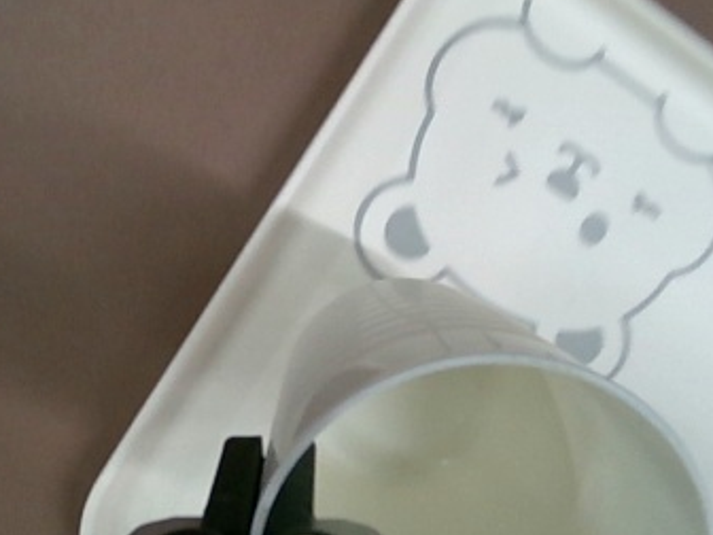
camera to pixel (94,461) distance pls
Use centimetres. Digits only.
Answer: 22.9
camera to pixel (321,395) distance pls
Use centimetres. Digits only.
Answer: 13.8
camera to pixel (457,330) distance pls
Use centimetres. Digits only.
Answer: 16.4
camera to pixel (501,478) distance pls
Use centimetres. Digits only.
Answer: 20.2
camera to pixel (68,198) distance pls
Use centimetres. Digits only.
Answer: 21.6
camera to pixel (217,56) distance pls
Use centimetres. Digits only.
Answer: 21.7
